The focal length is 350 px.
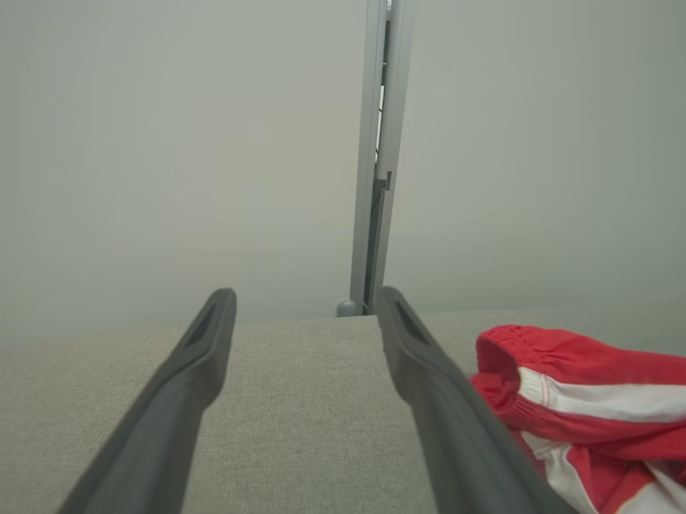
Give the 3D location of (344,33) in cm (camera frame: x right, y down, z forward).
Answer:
(0.1, -35.3, 56.2)

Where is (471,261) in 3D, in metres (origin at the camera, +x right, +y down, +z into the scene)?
(0.265, 0.010, 0.759)

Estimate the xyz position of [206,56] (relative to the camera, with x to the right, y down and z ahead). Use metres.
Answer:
(-0.213, -0.315, 0.537)

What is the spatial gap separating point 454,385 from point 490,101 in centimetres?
68.6

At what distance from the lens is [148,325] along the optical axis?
0.683 m

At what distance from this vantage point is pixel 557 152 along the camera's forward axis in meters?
0.695

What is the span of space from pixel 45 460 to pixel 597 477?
1.220 ft

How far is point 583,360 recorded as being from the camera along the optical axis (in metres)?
0.233

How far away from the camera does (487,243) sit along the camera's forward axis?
0.748 m

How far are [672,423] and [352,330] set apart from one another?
0.272 meters

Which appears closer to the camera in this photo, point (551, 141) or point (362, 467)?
point (362, 467)

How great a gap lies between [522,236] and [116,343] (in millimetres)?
743

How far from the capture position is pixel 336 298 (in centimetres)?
73.7

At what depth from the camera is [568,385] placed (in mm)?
223

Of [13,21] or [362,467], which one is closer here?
[362,467]

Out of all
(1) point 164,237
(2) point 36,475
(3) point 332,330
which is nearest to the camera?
(2) point 36,475

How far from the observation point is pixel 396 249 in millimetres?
728

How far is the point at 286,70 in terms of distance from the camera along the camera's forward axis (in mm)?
565

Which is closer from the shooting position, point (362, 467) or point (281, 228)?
point (362, 467)

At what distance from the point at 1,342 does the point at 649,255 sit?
4.624 ft

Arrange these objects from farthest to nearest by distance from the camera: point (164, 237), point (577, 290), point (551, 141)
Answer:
1. point (577, 290)
2. point (551, 141)
3. point (164, 237)

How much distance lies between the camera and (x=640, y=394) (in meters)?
0.224

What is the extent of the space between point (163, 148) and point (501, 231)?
657mm
